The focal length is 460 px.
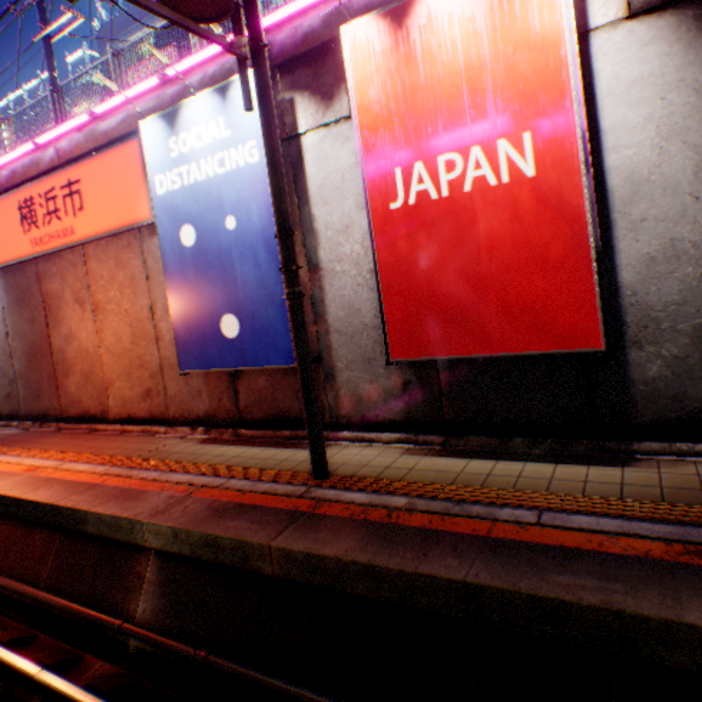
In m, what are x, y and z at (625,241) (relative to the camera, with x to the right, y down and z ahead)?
(3.16, -1.26, 4.92)

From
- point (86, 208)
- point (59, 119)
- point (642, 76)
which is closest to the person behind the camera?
point (642, 76)

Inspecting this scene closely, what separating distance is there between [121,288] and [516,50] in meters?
8.82

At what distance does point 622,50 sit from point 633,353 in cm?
338

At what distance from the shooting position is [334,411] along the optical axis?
761 centimetres

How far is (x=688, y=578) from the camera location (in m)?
3.20

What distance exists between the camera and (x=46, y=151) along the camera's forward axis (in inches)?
443

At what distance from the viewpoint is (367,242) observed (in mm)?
6699

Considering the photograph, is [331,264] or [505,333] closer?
[505,333]

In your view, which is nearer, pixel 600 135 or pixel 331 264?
pixel 600 135

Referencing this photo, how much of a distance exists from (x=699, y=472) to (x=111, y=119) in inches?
467

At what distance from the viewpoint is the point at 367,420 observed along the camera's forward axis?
7283 mm

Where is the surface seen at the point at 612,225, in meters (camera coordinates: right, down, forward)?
(3.04, -1.46, 4.96)

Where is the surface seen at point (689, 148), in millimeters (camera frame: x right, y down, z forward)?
(3604, -2156, 4402)

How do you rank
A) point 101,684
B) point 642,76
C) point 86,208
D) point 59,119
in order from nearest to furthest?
1. point 642,76
2. point 101,684
3. point 86,208
4. point 59,119

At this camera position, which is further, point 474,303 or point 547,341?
point 474,303

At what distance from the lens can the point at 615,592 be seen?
3.22 m

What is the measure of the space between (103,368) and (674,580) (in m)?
11.0

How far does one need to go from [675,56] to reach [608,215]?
173 centimetres

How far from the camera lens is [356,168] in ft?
21.6

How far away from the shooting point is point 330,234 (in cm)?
703

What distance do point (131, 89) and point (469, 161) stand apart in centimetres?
790

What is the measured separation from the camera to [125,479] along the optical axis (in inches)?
294
